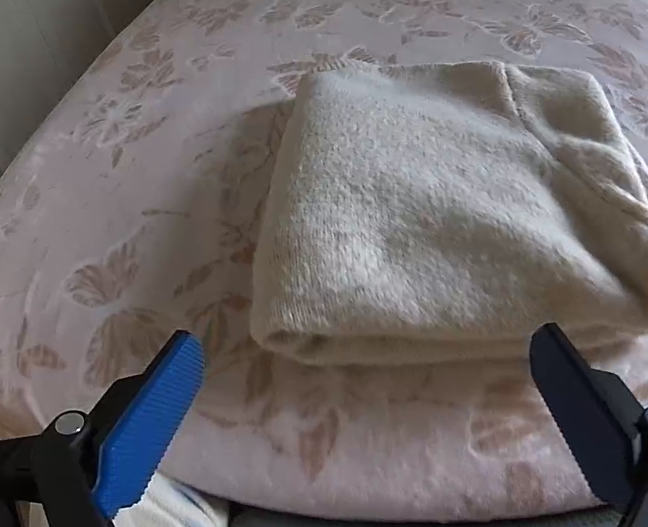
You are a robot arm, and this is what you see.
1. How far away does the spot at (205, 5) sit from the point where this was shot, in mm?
624 millimetres
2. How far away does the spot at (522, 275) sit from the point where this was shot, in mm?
202 millimetres
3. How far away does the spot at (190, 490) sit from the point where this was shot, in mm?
233 millimetres
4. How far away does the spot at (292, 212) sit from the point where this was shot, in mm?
240 millimetres
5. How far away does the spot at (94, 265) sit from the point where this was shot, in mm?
336 millimetres
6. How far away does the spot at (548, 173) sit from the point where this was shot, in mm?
241 millimetres
